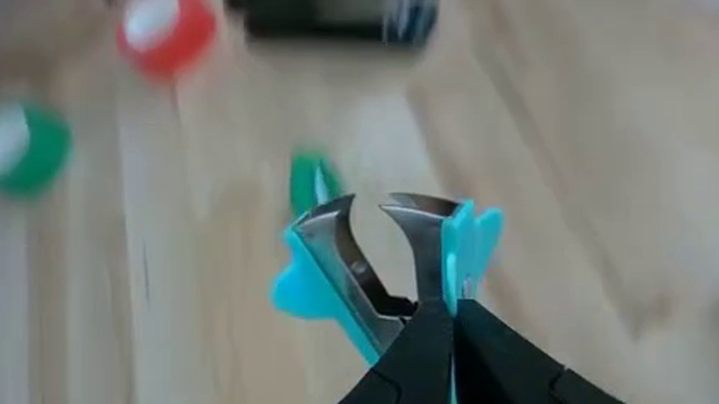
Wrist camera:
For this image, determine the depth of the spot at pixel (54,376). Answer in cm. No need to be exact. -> 30cm
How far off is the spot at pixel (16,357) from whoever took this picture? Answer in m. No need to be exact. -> 0.32m
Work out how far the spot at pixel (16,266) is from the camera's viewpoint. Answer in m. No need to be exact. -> 0.36m
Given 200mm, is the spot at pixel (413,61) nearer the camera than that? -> No
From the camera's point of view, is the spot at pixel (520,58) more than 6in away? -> Yes
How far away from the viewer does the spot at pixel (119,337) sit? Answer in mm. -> 296mm
